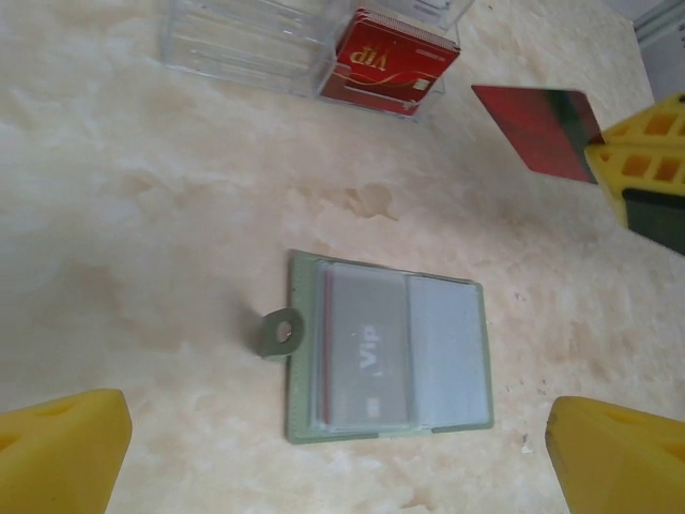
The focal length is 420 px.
- If this photo were rotated 180 degrees, would the red card at (530, 126) end up right of centre?
= no
- To move the view from the grey card at (364, 359) over to the red card at (530, 126), should the frame pan right or left?
= right
